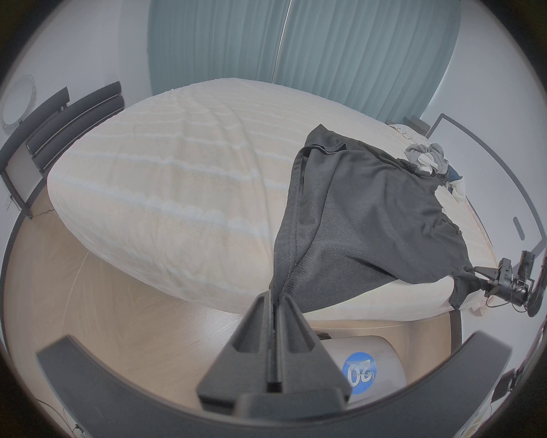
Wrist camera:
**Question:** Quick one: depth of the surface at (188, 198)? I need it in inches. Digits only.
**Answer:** 6.4

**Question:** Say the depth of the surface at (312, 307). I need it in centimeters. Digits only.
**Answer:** 12.1

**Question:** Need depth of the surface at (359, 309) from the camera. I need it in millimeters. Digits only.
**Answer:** 139

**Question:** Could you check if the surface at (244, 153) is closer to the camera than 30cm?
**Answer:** Yep.

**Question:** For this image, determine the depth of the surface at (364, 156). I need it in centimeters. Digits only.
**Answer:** 29.4

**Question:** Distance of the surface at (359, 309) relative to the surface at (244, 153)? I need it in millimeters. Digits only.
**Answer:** 269

